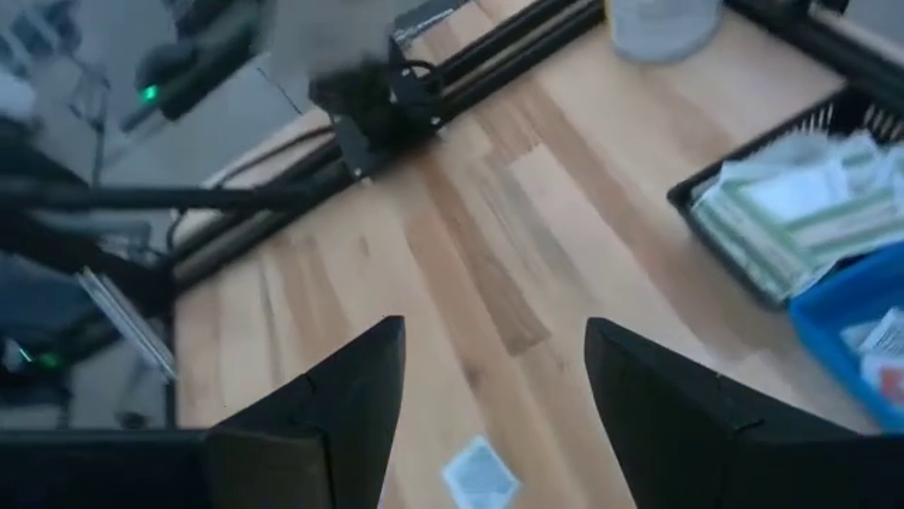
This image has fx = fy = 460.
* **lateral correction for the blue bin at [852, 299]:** right
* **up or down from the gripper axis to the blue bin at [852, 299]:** down
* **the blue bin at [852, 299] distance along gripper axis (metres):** 0.173
